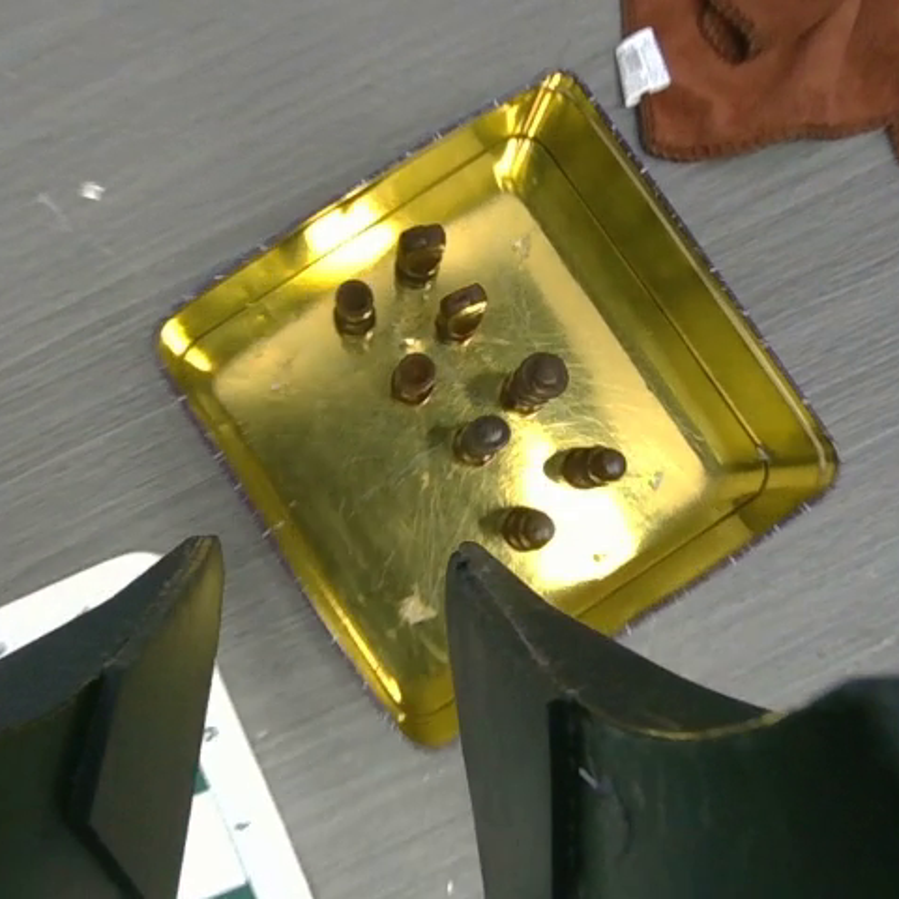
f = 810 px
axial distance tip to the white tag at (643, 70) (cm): 23.5
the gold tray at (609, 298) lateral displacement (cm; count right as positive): +10.7
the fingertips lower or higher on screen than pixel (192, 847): higher
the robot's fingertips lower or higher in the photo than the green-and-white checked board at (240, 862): higher
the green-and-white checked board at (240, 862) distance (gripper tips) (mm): 209
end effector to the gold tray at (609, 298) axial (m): 0.167
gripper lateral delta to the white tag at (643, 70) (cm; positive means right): +12.0
